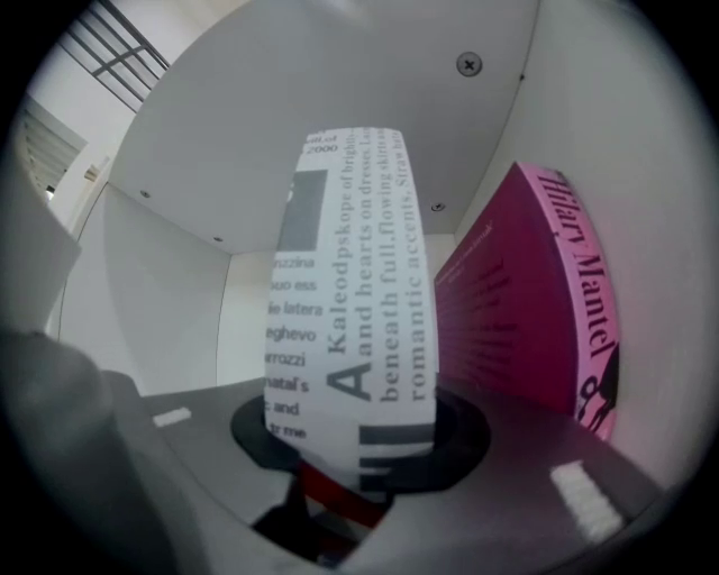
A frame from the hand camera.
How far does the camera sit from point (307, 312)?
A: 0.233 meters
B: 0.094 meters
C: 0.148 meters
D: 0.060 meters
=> D
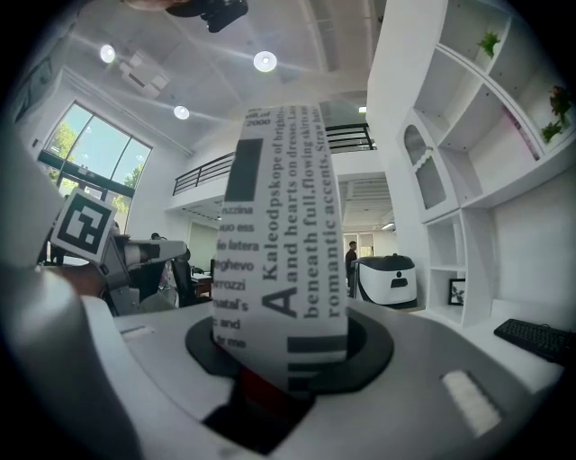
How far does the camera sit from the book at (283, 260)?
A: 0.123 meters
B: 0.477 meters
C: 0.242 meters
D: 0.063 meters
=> D
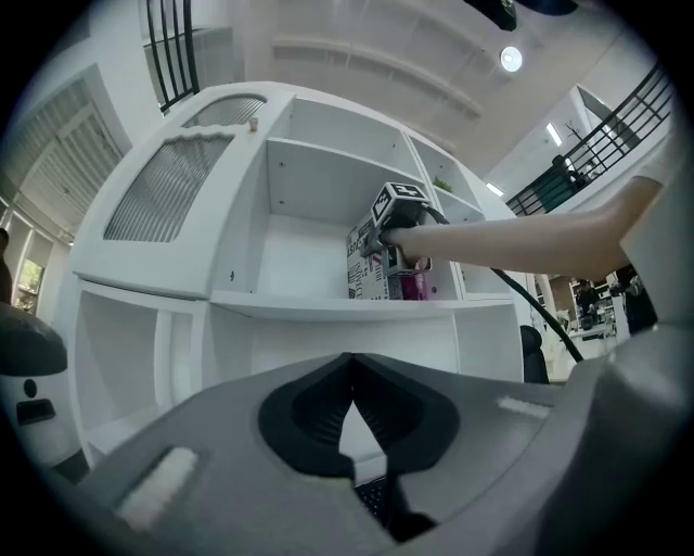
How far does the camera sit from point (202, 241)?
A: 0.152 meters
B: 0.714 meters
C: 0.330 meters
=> A
